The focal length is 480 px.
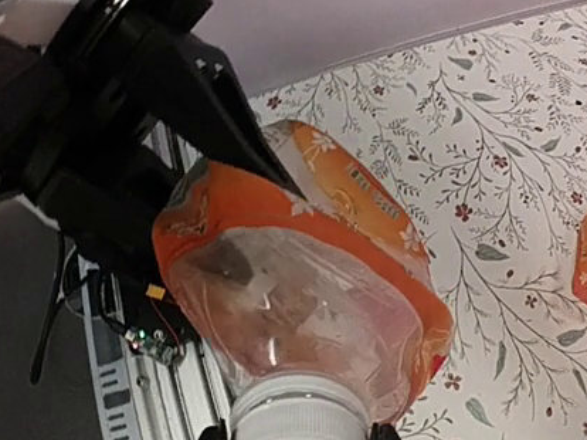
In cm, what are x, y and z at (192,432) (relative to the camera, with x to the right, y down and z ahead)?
(-8.8, 18.5, 38.8)

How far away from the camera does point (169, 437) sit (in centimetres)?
38.6

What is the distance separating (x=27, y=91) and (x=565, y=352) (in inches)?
17.09

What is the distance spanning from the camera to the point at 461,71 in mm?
537

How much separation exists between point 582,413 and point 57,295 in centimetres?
51.5

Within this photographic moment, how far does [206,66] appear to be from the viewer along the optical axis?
15.5 centimetres

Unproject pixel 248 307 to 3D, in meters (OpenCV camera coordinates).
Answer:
(-0.011, 0.022, 0.119)

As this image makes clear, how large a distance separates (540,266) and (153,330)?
1.197ft

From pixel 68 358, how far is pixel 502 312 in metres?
0.415

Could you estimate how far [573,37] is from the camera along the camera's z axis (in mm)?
543

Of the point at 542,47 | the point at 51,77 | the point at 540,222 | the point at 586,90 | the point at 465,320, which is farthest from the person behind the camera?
the point at 542,47

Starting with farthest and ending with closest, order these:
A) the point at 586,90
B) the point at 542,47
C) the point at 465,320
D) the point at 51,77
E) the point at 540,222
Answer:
the point at 542,47 → the point at 586,90 → the point at 540,222 → the point at 465,320 → the point at 51,77

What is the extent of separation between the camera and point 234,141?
14.3 centimetres

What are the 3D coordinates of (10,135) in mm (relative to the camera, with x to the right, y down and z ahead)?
(-51, -15, 76)

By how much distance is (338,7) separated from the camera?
0.553 meters

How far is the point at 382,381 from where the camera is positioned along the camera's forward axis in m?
0.114

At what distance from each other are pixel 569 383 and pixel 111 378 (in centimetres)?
41.5

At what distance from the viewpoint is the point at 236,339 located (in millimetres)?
118

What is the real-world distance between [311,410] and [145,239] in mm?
92

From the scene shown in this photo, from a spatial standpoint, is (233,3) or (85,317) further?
(233,3)

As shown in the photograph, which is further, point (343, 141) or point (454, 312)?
point (343, 141)

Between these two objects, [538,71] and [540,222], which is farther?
[538,71]

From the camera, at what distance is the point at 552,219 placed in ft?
1.416
